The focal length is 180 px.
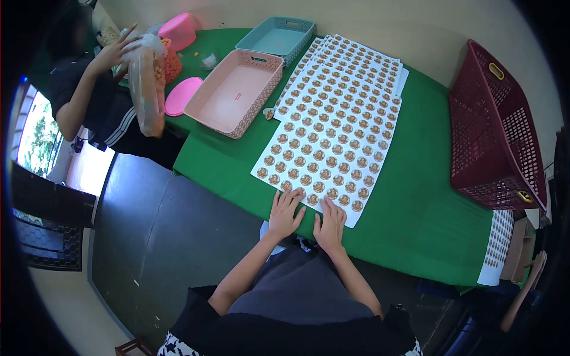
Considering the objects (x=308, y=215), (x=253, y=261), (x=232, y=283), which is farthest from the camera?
(x=308, y=215)

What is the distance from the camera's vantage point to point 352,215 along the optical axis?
45.0 centimetres

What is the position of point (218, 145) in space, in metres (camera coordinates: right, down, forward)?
(-0.225, -0.086, 0.543)

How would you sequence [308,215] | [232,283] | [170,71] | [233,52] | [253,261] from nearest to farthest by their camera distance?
[232,283]
[253,261]
[308,215]
[233,52]
[170,71]

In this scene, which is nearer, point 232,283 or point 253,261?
point 232,283

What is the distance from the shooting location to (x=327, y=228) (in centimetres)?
41.6

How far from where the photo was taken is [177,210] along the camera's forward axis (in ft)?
4.373

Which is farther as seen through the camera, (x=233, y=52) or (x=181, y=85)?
(x=181, y=85)

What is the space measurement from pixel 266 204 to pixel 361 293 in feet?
1.103

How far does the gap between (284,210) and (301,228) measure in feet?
0.225

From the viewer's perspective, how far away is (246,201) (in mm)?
498

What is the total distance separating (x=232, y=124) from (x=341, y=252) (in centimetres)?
47.1

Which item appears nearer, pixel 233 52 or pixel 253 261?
pixel 253 261

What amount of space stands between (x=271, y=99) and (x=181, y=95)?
0.422 meters

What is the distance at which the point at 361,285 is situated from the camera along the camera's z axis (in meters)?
0.333

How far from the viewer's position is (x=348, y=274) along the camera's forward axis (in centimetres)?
35.6

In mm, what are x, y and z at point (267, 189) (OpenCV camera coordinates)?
(-60, 46, 498)

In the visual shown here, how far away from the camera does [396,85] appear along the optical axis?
54.7 centimetres

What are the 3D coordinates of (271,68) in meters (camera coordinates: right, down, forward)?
(-0.067, -0.382, 0.591)

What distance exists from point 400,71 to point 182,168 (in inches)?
36.14

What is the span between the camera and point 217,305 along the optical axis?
245 millimetres

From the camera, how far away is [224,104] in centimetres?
57.2

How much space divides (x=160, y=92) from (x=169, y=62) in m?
0.213
